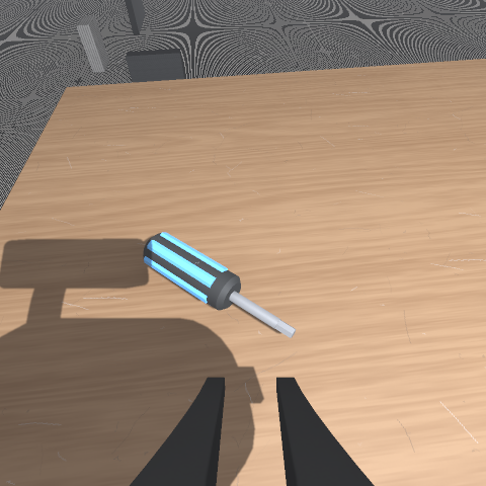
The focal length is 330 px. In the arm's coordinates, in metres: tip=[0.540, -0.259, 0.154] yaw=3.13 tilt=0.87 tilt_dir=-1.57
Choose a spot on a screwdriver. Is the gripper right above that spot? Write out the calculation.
Screwdriver: pixel (204, 277)
Spot straight below the gripper: (252, 429)
Offset right in the image ≈ -0.027 m
Offset up in the image ≈ 0.074 m
Image right, in the arm's axes = (cos(yaw), sin(yaw)) = (cos(3.13), sin(3.13)) = (-1.000, 0.012)
Image up, in the arm's axes = (-sin(yaw), cos(yaw)) = (-0.012, -1.000)
Move = offset right × image right + offset up × image up = -0.027 × (-1.000, 0.012) + 0.074 × (-0.012, -1.000) = (0.026, -0.074) m
Goal = tip + move = (0.540, -0.259) + (0.026, -0.074) = (0.566, -0.333) m
Length of the move = √(0.026² + (-0.074)²) = 0.078 m
Lined up (within 0.02 m)? 0.078 ≥ 0.02, so no
